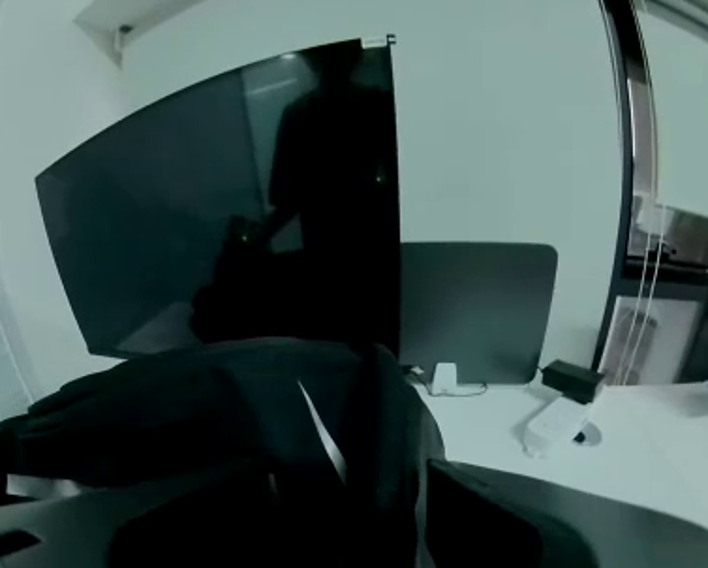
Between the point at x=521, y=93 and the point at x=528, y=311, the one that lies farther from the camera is the point at x=521, y=93.
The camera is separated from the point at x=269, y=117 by 26 cm.
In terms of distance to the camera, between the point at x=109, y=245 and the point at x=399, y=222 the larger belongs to the point at x=109, y=245.
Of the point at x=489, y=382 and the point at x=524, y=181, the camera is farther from the point at x=524, y=181.
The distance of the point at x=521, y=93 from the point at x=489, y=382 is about 58 cm.
